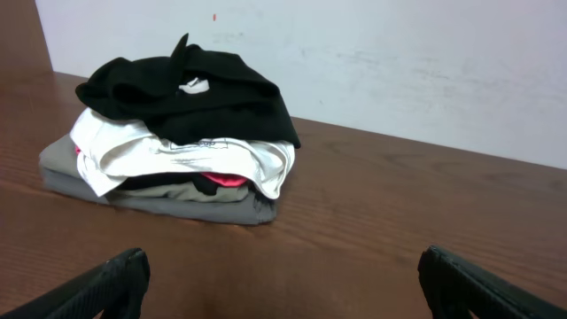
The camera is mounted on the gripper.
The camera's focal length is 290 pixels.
Q: How far to the left or right of where the gripper is pointing is the black garment seen at <130, 91>? Use inches. Roughly is fine.
A: Lining my fingers up with the black garment seen at <130, 91> takes a sideways move of 6 inches left.
Q: Does the white garment seen at <125, 151> appear on the right-hand side relative to the gripper? Write 1 for yes and 0 for no.
A: 0
Q: fingertips to the black garment seen at <130, 91>, forward component along the tool axis only? Use inches. Roughly is fine.
A: Measured along the approach axis, the fingertips are short of the black garment seen at <130, 91> by 7 inches.
Q: How far forward is the white garment seen at <125, 151>, measured from the fingertips along where the gripper points? Use inches. Roughly is fine.
A: Looking down the gripper's axis, the fingertips are behind the white garment seen at <125, 151> by 7 inches.
